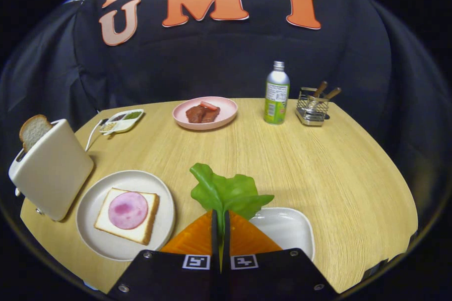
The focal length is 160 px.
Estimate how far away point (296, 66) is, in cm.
55.9
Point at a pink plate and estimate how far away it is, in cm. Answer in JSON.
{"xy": [227, 106], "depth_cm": 54.0}
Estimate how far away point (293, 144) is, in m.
0.374
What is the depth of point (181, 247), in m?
0.080
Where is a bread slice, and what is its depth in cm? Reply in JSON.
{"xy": [139, 234], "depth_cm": 18.2}
